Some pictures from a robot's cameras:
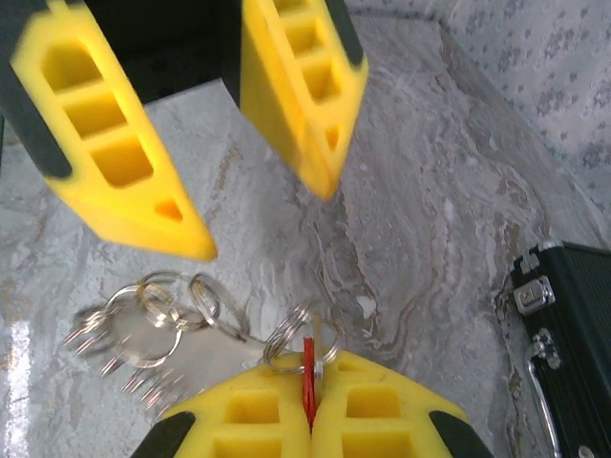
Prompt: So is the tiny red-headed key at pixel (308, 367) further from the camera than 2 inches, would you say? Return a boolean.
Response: true

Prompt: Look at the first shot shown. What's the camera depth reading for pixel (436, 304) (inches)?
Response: 14.4 inches

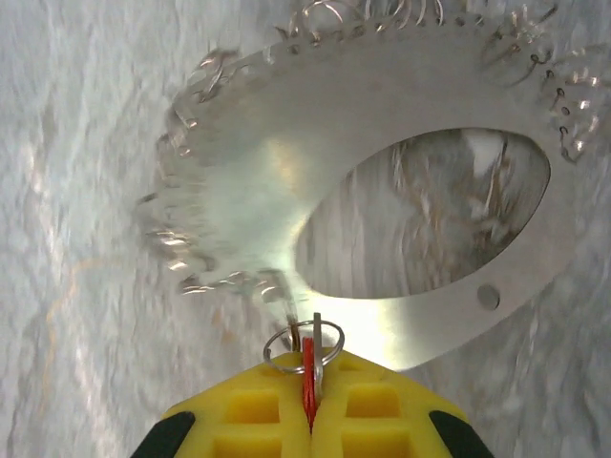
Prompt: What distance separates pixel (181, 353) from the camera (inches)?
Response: 5.1 inches

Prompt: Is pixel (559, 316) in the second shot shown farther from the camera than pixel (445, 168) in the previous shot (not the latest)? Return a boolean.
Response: false

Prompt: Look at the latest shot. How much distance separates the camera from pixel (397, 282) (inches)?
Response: 5.7 inches

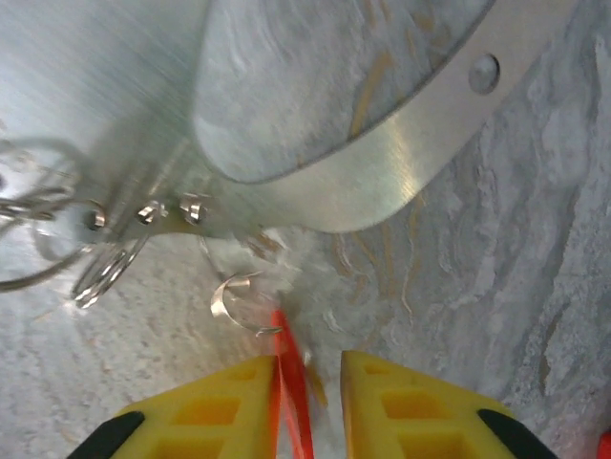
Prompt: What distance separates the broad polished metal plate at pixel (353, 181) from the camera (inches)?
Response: 3.5 inches

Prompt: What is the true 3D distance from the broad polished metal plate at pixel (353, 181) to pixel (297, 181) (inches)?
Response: 0.5 inches

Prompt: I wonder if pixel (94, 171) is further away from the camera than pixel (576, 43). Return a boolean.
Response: false

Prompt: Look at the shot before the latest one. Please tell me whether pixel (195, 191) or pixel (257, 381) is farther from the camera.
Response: pixel (195, 191)

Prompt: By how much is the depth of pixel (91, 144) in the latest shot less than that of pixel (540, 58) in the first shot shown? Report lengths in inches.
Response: 21.0 inches

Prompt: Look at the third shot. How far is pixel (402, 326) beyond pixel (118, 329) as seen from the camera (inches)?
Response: 0.9 inches

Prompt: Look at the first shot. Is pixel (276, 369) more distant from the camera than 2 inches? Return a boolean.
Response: true

